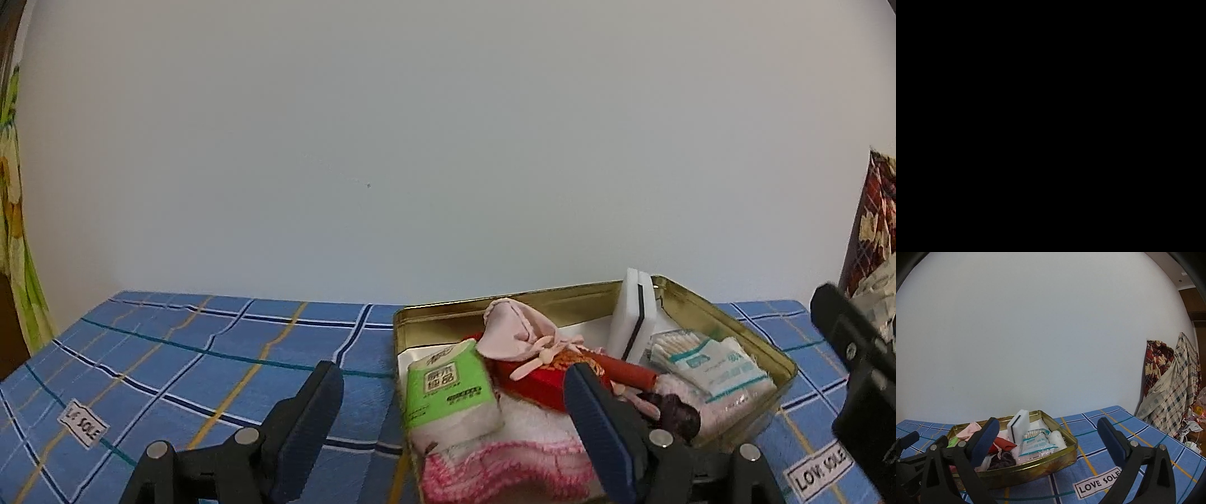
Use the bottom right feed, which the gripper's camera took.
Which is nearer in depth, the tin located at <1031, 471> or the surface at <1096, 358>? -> the tin located at <1031, 471>
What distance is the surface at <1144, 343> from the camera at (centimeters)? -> about 41.2 cm
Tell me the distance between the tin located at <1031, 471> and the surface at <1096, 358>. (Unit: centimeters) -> about 37.8 cm
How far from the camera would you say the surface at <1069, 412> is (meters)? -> about 0.400 m
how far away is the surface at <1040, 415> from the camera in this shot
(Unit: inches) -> about 13.6 in
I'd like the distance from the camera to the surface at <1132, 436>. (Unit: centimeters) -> about 22.1 cm
